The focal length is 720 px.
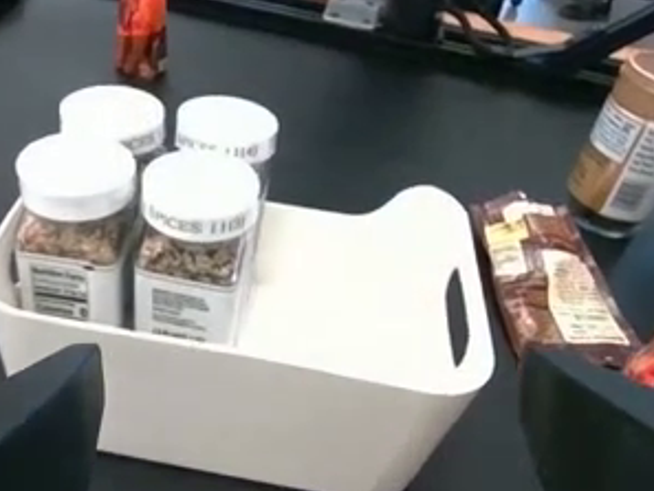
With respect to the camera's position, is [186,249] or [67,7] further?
[67,7]

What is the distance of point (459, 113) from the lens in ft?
2.046

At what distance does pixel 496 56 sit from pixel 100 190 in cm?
51.9

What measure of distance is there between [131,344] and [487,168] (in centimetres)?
37.4

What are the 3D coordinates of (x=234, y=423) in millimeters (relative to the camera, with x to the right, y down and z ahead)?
(-37, 69, 274)

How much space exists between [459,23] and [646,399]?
67.6cm

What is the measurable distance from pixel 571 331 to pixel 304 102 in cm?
28.7

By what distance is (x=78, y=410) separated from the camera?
0.091 meters

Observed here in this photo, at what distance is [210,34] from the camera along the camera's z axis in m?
0.663

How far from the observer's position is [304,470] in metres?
0.292

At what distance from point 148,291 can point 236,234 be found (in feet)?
0.138

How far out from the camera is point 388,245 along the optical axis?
35.5 centimetres

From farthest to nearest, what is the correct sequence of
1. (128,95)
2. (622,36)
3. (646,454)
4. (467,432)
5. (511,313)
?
(622,36) → (511,313) → (467,432) → (128,95) → (646,454)

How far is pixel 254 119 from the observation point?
1.047ft

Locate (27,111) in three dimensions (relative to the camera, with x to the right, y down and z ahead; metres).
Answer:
(-0.220, -0.099, 0.502)

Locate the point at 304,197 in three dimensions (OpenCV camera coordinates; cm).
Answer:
(-1.7, -3.2, 48.4)

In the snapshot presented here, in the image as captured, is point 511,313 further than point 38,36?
No

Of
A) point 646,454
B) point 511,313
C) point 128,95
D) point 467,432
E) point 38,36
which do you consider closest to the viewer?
point 646,454

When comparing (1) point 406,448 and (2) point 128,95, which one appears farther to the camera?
(2) point 128,95

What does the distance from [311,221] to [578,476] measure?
0.264 meters

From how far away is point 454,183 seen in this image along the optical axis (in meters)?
0.531

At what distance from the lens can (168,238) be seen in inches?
10.48

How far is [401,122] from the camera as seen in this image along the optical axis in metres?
0.591
